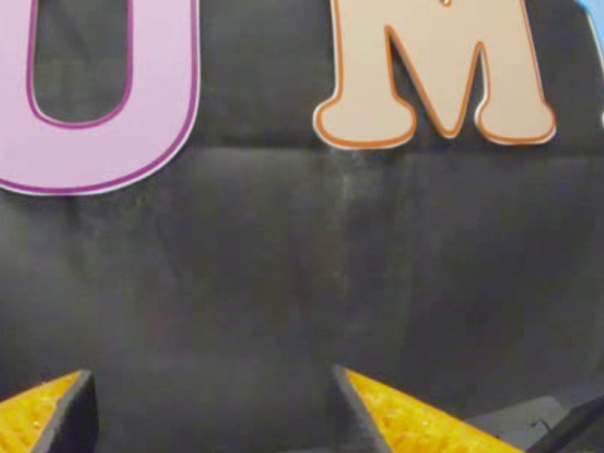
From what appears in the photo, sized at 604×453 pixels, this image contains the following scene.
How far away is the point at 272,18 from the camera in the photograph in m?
0.432

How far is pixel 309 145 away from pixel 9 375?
40.1cm

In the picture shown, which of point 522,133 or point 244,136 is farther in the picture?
point 522,133

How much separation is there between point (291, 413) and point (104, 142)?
0.363m

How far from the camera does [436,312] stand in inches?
19.73

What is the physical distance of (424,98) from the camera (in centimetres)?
46.8

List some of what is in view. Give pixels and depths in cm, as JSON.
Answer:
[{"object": "black cloth wall", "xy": [217, 260], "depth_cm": 44.2}]

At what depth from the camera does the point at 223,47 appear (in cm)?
42.4

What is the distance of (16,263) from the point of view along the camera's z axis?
0.399 metres

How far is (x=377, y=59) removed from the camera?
0.453 m

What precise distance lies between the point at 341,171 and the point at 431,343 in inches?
9.26

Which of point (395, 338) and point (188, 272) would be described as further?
point (395, 338)

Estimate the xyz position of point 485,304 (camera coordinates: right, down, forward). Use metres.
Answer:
(0.209, 0.103, 0.516)

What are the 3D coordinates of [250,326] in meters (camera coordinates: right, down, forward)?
(-0.047, 0.111, 0.454)

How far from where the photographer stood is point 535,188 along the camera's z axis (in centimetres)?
52.3

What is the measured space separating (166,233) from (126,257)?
4.5 cm

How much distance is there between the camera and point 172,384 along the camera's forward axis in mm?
441
